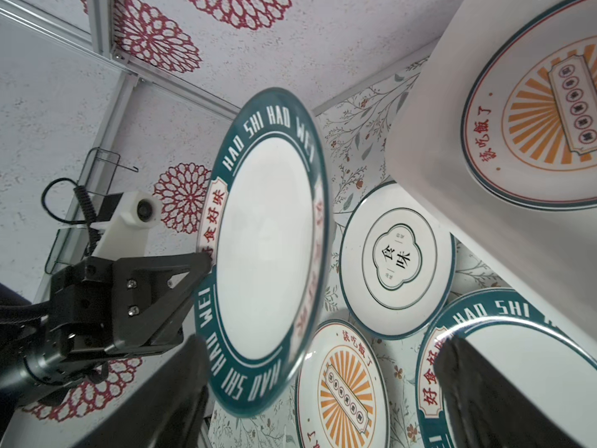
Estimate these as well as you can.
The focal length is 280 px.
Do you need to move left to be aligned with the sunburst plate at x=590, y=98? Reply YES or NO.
NO
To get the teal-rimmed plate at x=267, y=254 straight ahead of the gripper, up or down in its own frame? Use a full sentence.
To aim directly at the teal-rimmed plate at x=267, y=254, the end effector must shift, in its own frame, down.
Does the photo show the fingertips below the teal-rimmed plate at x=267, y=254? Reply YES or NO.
YES.
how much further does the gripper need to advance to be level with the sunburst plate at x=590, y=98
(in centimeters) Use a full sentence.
The forward offset of the sunburst plate at x=590, y=98 from the gripper's fingertips along the approach axis is 17.8 centimeters.
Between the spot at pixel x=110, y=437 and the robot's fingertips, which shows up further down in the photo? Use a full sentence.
In the photo, the spot at pixel x=110, y=437 appears further down.
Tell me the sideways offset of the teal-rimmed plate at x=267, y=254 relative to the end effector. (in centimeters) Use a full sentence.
The horizontal offset in the image from the tool tip to the teal-rimmed plate at x=267, y=254 is 4.5 centimeters to the left.
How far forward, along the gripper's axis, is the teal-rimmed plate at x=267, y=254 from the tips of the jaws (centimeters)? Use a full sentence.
Moving straight along its axis, the tool tip reaches the level of the teal-rimmed plate at x=267, y=254 after 9.9 centimeters.
